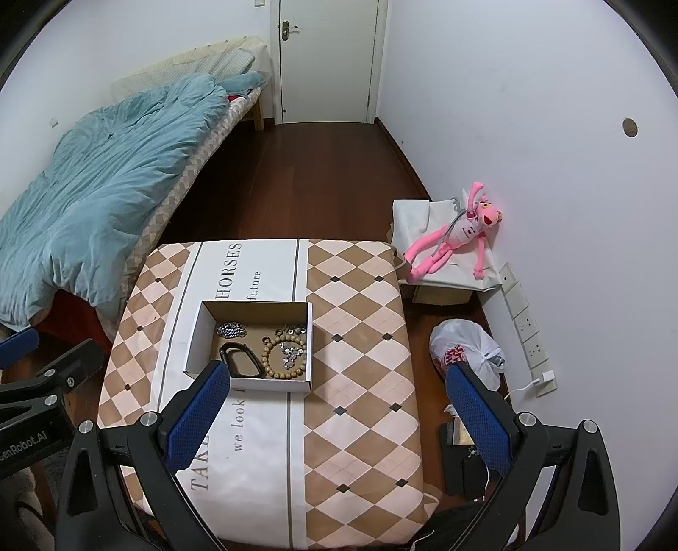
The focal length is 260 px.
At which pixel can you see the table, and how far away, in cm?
(360, 339), 42.3 cm

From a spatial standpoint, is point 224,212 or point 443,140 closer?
point 443,140

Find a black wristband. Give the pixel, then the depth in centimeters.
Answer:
(240,359), 38.9 centimeters

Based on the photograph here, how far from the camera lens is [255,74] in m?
1.408

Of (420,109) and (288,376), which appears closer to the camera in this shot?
(288,376)

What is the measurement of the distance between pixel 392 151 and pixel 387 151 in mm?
36

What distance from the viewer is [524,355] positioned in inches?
25.30

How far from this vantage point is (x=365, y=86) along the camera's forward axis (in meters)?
1.787

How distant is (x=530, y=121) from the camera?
484 mm

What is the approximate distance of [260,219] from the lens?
4.082 feet

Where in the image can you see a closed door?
(326,59)

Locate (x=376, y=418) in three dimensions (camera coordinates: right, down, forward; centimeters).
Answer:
(5.7, 19.2, 34.8)

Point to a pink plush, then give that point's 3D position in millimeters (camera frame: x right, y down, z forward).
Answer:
[458,231], at (425, -198, 833)

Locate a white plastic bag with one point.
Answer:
(466, 352)

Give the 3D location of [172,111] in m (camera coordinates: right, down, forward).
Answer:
(-0.830, -0.892, 0.892)

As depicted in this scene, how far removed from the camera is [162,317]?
422 mm

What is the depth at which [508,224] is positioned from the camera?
0.701 meters

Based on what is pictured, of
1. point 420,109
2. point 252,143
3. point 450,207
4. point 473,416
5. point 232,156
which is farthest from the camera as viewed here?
point 252,143

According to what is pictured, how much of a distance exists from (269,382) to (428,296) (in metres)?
0.696

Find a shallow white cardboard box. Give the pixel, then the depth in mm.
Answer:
(193, 335), 336 mm

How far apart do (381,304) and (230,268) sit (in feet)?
0.996

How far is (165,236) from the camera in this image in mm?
1165

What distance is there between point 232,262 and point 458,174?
3.203 ft
